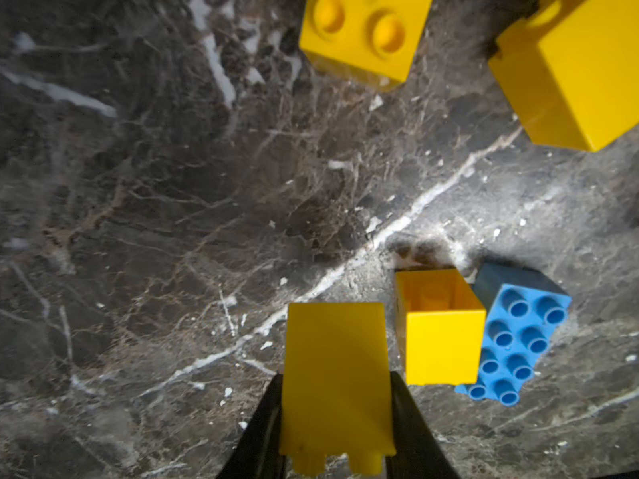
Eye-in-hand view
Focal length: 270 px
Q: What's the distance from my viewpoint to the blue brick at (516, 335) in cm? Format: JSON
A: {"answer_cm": 12.4}
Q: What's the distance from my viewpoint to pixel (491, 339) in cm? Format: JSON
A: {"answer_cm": 12.2}
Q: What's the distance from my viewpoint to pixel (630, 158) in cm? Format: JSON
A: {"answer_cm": 10.9}
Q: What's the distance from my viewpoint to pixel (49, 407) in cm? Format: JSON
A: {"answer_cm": 20.9}
